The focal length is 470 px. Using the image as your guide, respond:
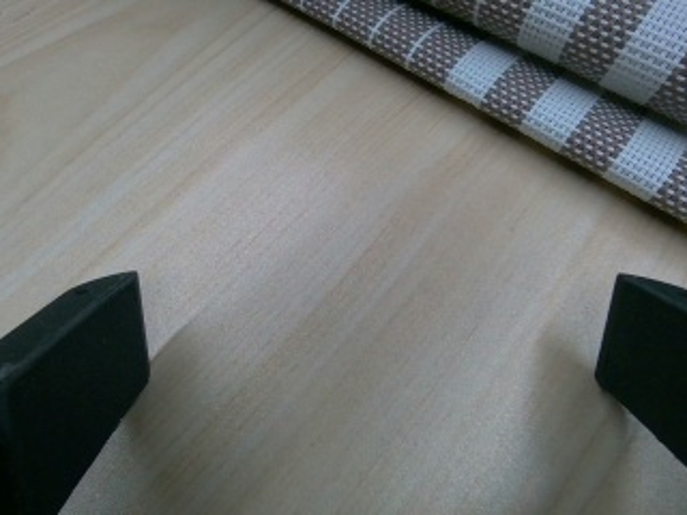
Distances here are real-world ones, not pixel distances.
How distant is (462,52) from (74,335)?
114mm

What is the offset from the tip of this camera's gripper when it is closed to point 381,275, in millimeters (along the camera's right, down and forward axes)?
(2, -3, -5)

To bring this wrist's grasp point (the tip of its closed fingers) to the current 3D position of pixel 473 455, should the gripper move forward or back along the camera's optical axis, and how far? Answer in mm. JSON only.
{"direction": "back", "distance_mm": 22}

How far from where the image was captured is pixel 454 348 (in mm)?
101

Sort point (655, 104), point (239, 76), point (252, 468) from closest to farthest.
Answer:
point (252, 468) → point (655, 104) → point (239, 76)

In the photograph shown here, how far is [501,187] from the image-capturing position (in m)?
0.121

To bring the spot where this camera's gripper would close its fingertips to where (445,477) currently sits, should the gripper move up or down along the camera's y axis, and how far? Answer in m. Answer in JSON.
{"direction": "down", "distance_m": 0.035}

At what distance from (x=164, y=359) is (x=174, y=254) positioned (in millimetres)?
25

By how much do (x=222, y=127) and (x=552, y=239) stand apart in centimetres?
9.1

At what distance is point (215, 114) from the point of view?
129 millimetres

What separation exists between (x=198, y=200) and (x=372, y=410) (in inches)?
2.60

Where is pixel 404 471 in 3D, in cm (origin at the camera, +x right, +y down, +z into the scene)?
(1.2, 4.1, 9.0)

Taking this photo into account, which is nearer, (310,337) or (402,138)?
(310,337)

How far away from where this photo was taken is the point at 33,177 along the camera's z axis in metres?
0.118

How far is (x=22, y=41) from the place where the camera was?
141 mm

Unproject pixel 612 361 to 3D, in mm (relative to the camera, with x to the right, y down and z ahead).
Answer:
(48, 19, 85)

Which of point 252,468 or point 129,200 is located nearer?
point 252,468

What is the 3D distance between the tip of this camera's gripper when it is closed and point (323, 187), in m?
0.028

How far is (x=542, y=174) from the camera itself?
0.403ft

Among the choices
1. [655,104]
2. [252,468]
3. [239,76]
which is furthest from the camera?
[239,76]

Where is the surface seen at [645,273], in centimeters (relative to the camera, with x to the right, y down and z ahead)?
(7.1, 0.4, 11.1)

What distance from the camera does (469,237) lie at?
11.4 centimetres

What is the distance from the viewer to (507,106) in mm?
121

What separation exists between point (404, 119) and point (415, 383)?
0.238 ft

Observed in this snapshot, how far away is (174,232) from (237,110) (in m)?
0.041

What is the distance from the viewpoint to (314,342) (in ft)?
0.332

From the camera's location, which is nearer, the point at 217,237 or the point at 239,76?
the point at 217,237
